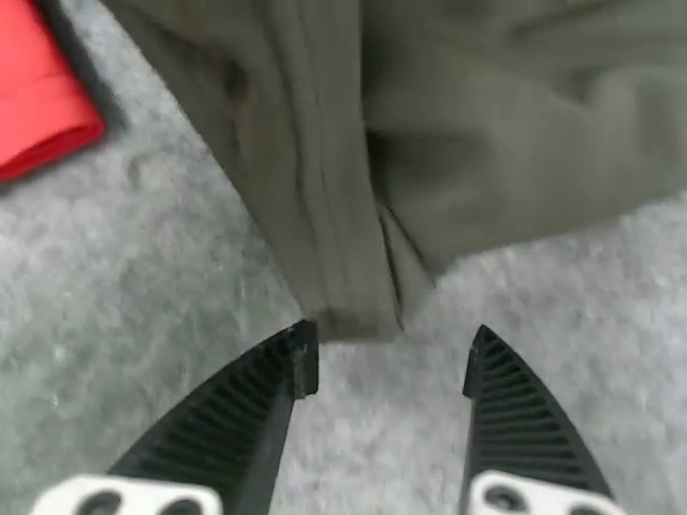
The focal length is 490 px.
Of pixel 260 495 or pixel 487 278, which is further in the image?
pixel 487 278

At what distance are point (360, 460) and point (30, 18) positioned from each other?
0.607 ft

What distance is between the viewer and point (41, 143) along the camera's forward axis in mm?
157

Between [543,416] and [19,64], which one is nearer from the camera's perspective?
[543,416]

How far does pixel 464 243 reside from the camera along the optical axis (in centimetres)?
16.4

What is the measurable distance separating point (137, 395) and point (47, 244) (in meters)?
0.061

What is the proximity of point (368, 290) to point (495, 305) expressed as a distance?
5.1cm

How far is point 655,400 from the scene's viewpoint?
0.593ft

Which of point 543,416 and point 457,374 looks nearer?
point 543,416

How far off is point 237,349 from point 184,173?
65mm

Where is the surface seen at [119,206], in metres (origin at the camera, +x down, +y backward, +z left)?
(-0.016, -0.171, 0.077)

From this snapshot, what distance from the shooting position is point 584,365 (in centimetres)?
17.9

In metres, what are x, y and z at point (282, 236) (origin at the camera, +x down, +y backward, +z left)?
(-0.005, -0.158, 0.018)

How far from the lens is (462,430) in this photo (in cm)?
17.7

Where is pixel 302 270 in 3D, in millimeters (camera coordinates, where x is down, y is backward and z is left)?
(6, -159, 12)

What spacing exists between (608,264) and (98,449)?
194 mm

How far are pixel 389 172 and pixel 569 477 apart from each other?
0.108 meters

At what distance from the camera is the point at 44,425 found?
0.171 metres

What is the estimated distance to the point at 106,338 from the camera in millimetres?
175

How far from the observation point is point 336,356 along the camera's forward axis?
0.174 meters

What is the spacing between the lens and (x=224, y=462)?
0.085 meters
